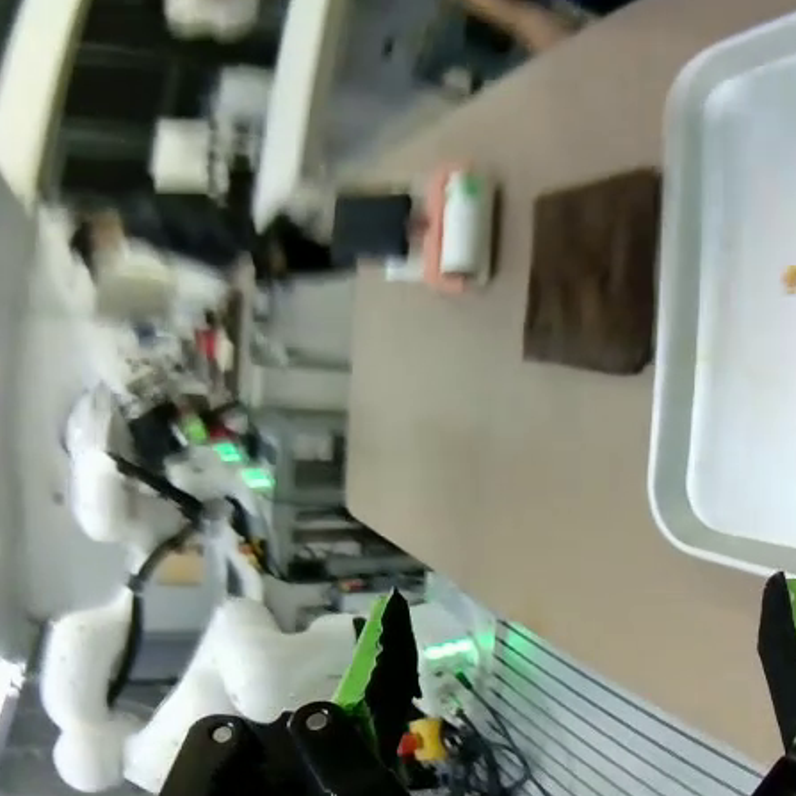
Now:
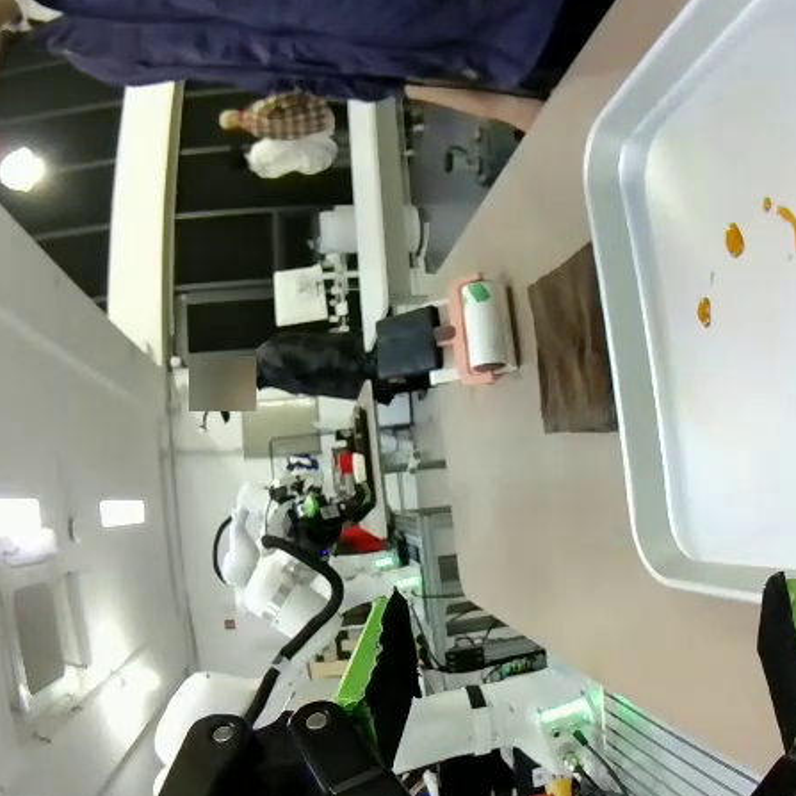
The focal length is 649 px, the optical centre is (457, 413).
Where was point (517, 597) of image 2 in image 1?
[431, 525]
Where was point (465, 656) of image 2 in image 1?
[306, 567]
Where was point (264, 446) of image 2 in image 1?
[116, 313]
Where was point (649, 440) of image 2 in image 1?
[685, 396]
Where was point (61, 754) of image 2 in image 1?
out of view
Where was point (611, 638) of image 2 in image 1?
[569, 591]
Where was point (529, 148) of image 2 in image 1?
[570, 56]
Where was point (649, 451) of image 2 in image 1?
[684, 407]
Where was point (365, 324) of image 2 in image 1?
[265, 203]
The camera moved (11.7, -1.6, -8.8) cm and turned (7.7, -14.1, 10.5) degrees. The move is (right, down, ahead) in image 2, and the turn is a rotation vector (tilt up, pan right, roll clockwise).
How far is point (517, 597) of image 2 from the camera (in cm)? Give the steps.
Match in image 1: (431, 525)
Lens distortion: small
Corrected for the turn = (431, 525) rotated by (-7.7, 14.1, -10.5) degrees = (625, 609)
Shift in x = 625 − 517 = 108 px
Pixels from centre = 625 − 457 = 168 px
Depth = (focal length × move right − pixels from centre × move ahead) / shift = (649 × 11.7 − 168 × (-8.8)) / 108 = (7593.3 − (-1478.4)) / 108 = 9071.7 / 108 = 84.0 cm
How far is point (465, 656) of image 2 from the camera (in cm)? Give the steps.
Match in image 1: (306, 567)
Lens distortion: too large to triangulate
Depth ≈ 238.4 cm
